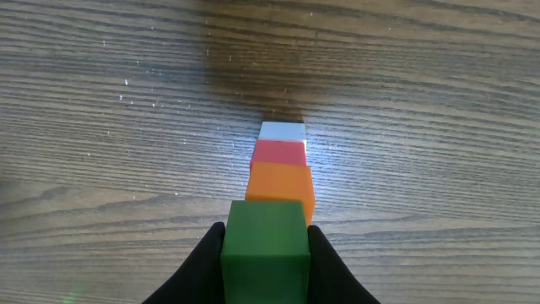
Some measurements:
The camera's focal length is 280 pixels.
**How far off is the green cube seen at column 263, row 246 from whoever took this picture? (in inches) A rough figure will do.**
3

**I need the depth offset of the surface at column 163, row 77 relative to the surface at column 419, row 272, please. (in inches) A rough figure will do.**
-2

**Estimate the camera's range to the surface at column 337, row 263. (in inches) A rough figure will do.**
3

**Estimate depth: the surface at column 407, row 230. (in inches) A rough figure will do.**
8

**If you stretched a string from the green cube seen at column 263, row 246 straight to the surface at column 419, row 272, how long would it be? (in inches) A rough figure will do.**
7

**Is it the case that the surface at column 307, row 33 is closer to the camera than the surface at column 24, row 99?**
yes

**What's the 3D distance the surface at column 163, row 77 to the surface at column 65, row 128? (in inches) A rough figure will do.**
3

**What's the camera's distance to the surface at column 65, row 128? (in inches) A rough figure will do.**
7

